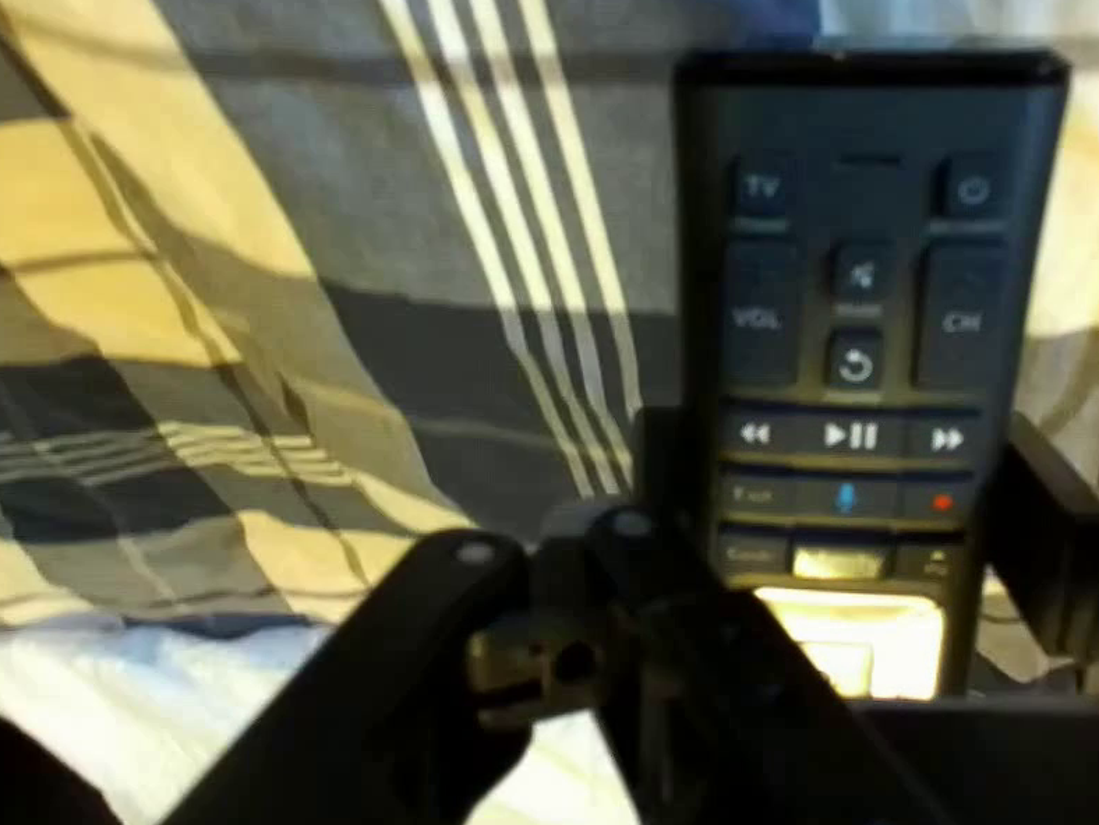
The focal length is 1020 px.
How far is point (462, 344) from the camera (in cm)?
32.0
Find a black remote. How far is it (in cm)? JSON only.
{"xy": [861, 155], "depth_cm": 12.9}
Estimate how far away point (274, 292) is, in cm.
32.6
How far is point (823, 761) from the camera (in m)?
0.077
